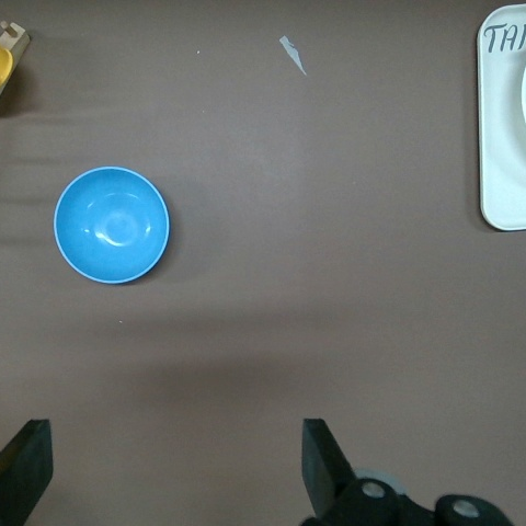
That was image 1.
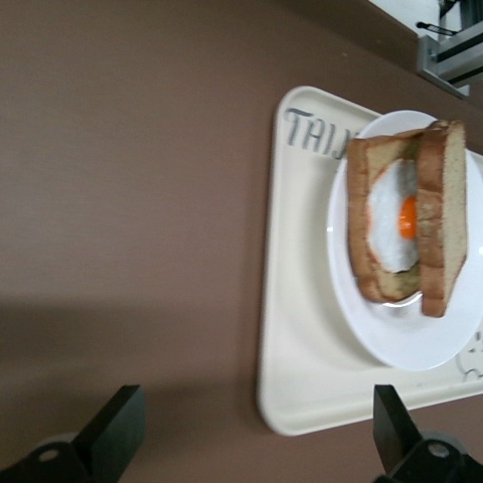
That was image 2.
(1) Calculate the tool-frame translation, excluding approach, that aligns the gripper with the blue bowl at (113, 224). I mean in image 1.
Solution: left: 4.2 inches, up: 3.3 inches
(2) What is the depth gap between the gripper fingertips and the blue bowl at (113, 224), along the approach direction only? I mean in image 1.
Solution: roughly 15.0 inches
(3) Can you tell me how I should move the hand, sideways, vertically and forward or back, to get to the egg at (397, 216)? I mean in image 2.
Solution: right: 3.8 inches, up: 2.9 inches, forward: 5.6 inches
